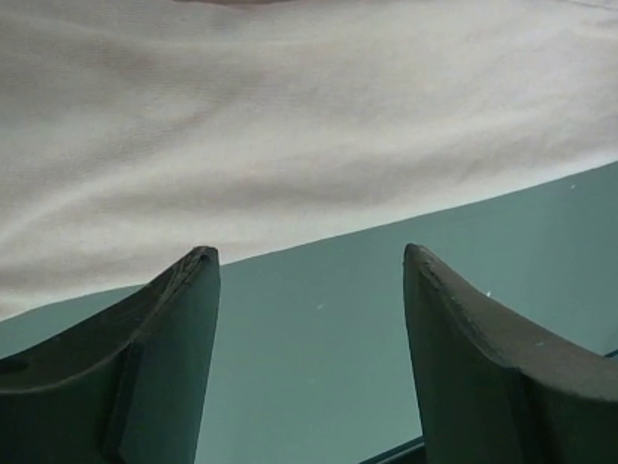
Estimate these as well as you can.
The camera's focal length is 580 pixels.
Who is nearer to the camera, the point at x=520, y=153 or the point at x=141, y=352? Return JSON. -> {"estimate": "point at x=141, y=352"}
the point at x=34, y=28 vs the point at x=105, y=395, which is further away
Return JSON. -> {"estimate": "point at x=34, y=28"}
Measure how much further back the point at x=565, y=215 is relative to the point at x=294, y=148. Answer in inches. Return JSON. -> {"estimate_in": 6.3}
